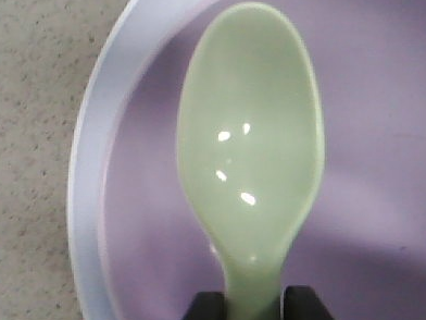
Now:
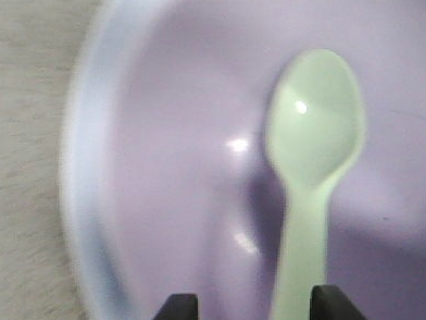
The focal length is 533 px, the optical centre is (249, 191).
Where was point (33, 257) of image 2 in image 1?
[50, 315]
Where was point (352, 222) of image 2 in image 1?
[367, 255]
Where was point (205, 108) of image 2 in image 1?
hidden
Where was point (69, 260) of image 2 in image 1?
[84, 316]
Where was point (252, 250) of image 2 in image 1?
hidden
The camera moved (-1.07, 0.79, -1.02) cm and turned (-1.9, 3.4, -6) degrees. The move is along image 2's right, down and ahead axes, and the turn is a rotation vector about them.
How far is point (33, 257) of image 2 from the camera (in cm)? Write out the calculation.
Match in image 1: (50, 315)
Lens distortion: small
Corrected for the turn = (50, 315) rotated by (1.9, -3.4, 6) degrees = (3, 276)
Shift in x = 3 - 33 = -30 px
Pixels from centre = 3 - 249 = -246 px
Depth = (focal length × move right - pixels from centre × move ahead) / shift = (533 × (-1.07) - (-246) × (-1.02)) / (-30) = (-570.31 - 250.92) / (-30) = -821.23 / (-30) = 27.4 cm
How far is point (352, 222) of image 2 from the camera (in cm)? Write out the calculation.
Match in image 1: (367, 255)
Lens distortion: small
Corrected for the turn = (367, 255) rotated by (1.9, -3.4, 6) degrees = (328, 247)
Shift in y = 247 - 222 = 25 px
Pixels from centre = 247 - 191 = 56 px
Depth = (focal length × move down - pixels from centre × move ahead) / shift = (533 × 0.79 - 56 × (-1.02)) / 25 = (421.07 - (-57.12)) / 25 = 478.19 / 25 = 19.1 cm
